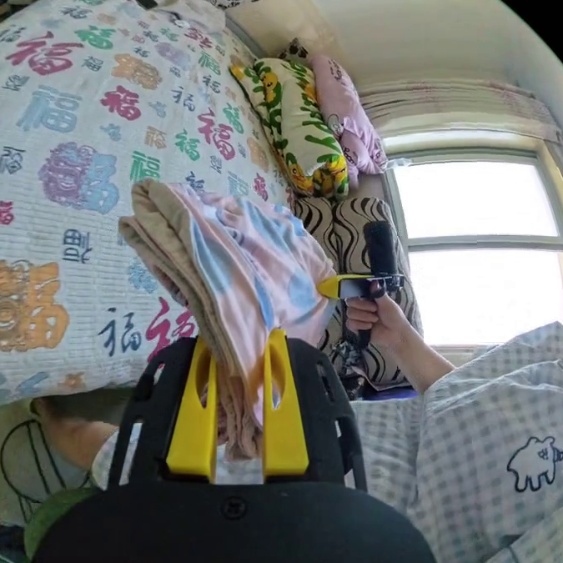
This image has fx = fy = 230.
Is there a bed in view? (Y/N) Y
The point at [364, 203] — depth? The point at [364, 203] has a depth from the camera of 1.54 metres.
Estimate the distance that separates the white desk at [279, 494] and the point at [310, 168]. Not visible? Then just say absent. absent
